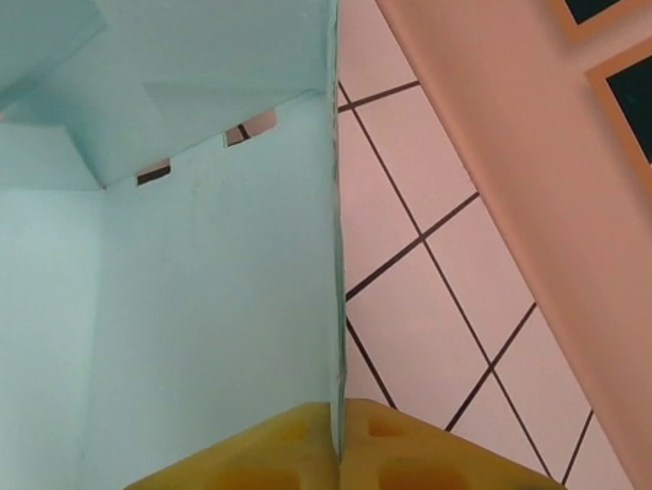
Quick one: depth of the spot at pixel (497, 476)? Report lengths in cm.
The camera is separated from the spot at pixel (497, 476) by 6.7 cm.
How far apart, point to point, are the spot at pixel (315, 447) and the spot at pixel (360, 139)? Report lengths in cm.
From the spot at pixel (315, 447) to the spot at pixel (360, 139) it is 31.3 cm.
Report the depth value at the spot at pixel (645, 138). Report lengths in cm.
From the viewpoint of this photo, the spot at pixel (645, 138) is 40.4 cm away.
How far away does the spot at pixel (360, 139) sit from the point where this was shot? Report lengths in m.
The spot at pixel (360, 139) lies at roughly 0.373 m from the camera.
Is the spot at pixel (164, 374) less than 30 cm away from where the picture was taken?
yes
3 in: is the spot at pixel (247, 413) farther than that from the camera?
yes
